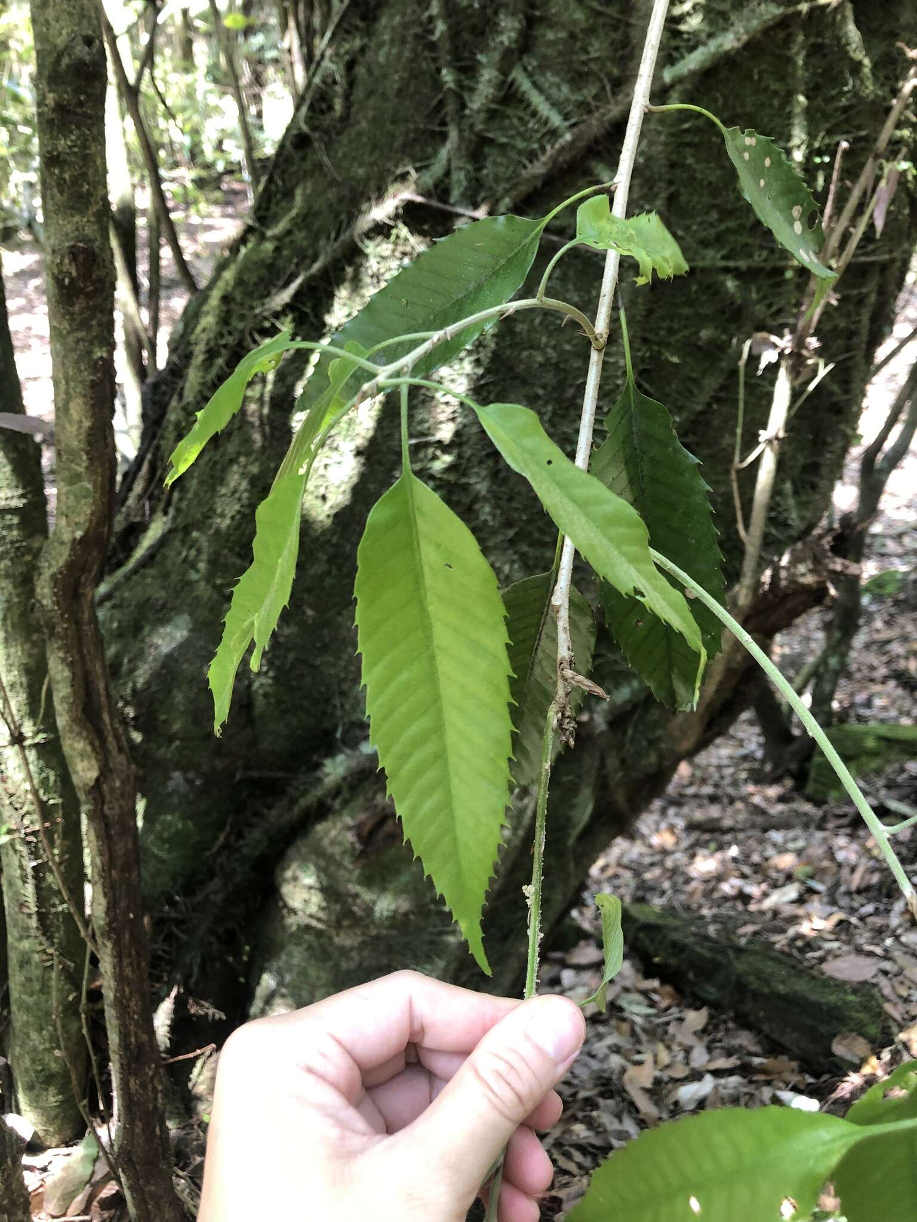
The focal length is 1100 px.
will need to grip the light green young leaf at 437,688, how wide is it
0.036 meters
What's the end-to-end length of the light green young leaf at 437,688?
0.130 meters
